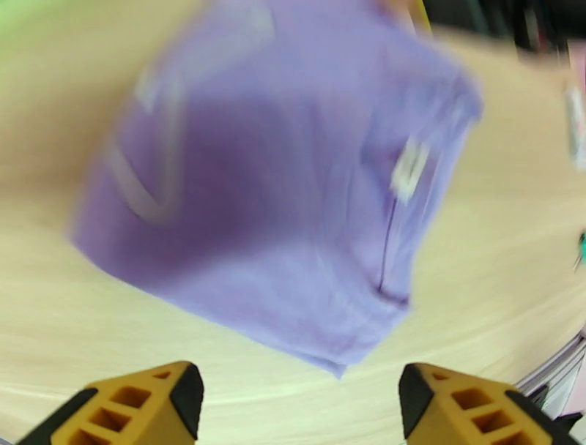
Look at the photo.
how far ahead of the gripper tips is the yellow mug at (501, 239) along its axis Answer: Not in this picture
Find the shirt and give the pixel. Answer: (293, 184)
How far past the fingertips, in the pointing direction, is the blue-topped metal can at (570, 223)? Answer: Blue-topped metal can not found
